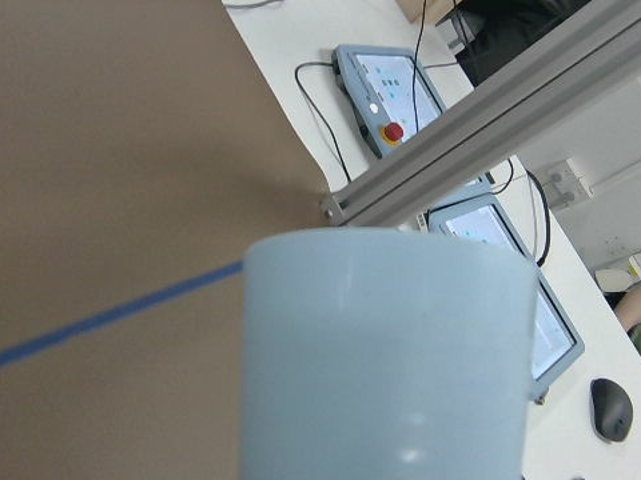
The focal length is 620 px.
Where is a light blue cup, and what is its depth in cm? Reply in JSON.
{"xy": [387, 338], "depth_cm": 10.2}
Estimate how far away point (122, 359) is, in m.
0.441
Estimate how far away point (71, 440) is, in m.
0.396
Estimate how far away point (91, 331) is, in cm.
43.7
